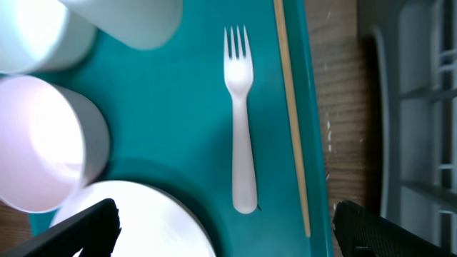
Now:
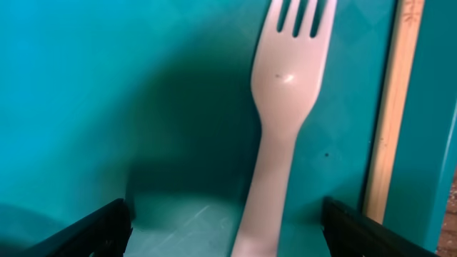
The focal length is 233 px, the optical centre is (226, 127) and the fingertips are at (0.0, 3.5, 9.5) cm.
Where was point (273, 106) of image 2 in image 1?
[234, 90]
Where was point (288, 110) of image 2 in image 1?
[240, 89]
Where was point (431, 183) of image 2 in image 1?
[307, 93]
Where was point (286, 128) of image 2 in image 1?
[241, 97]
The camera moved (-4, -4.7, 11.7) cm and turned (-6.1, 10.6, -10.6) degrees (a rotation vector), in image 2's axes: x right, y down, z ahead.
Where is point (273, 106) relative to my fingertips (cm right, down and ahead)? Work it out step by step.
In image 1: (234, 90)
Lens distortion: small
Without the rotation = (234, 90) rotated by (6.1, -10.6, 10.6) degrees = (200, 62)
Parallax in x = 200 - 273 = -73 px
Pixels from centre = 200 - 226 = -26 px
Depth = (focal length * move right - pixels from centre * move ahead) / parallax = (233 * (-4) - (-26) * 11.7) / (-73) = (-932 - (-304.2)) / (-73) = -627.8 / (-73) = 8.6 cm
Right of the camera = (x - centre x) * depth / focal length = (273 - 226) * 8.6 / 233 = 1.7 cm
Down from the camera = (y - centre y) * depth / focal length = (106 - 127) * 8.6 / 233 = -0.8 cm
Offset = (right, down, depth) - fingertips = (1.7, -0.8, 8.6) - (0.0, 3.5, 9.5) = (1.7, -4.3, -0.9) cm
Would the fingertips close on that exact spot? no
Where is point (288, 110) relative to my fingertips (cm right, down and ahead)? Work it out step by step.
In image 1: (240, 89)
Lens distortion: small
Without the rotation = (240, 89) rotated by (6.1, -10.6, 10.6) degrees = (206, 62)
Parallax in x = 206 - 288 = -82 px
Pixels from centre = 206 - 226 = -20 px
Depth = (focal length * move right - pixels from centre * move ahead) / parallax = (233 * (-4) - (-20) * 11.7) / (-82) = (-932 - (-234)) / (-82) = -698 / (-82) = 8.5 cm
Right of the camera = (x - centre x) * depth / focal length = (288 - 226) * 8.5 / 233 = 2.3 cm
Down from the camera = (y - centre y) * depth / focal length = (110 - 127) * 8.5 / 233 = -0.6 cm
Offset = (right, down, depth) - fingertips = (2.3, -0.6, 8.5) - (0.0, 3.5, 9.5) = (2.3, -4.1, -1.0) cm
Would the fingertips close on that exact spot? no
